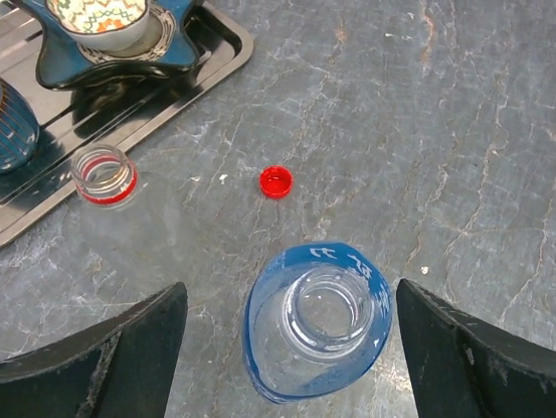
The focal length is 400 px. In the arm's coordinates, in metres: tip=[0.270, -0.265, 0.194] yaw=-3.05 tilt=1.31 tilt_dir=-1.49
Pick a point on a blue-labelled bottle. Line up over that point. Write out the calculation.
Blue-labelled bottle: at (316, 332)
Going straight down, the gripper lands at: (291, 292)
Error right in the image ≈ 0.007 m
Error up in the image ≈ -0.018 m
Image right, in the arm's axes = (cos(yaw), sin(yaw)) = (cos(-3.05), sin(-3.05)) = (-0.996, -0.091)
Image up, in the arm's axes = (-sin(yaw), cos(yaw)) = (0.091, -0.996)
Move = error right × image right + error up × image up = 0.007 × (-0.996, -0.091) + (-0.018) × (0.091, -0.996) = (-0.009, 0.017) m
Goal = tip + move = (0.270, -0.265) + (-0.009, 0.017) = (0.261, -0.248) m
Length of the move = √((-0.009)² + 0.017²) = 0.019 m
Lined up before moving (within 0.02 m)? 0.019 < 0.02, so yes
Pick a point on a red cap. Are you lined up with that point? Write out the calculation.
Red cap: at (276, 181)
Going straight down, the gripper lands at: (291, 292)
Error right in the image ≈ -0.009 m
Error up in the image ≈ 0.161 m
Image right, in the arm's axes = (cos(yaw), sin(yaw)) = (cos(-3.05), sin(-3.05)) = (-0.996, -0.091)
Image up, in the arm's axes = (-sin(yaw), cos(yaw)) = (0.091, -0.996)
Move = error right × image right + error up × image up = -0.009 × (-0.996, -0.091) + 0.161 × (0.091, -0.996) = (0.024, -0.160) m
Goal = tip + move = (0.270, -0.265) + (0.024, -0.160) = (0.294, -0.425) m
Length of the move = √(0.024² + (-0.160)²) = 0.162 m
Lined up (within 0.02 m)? 0.162 ≥ 0.02, so no
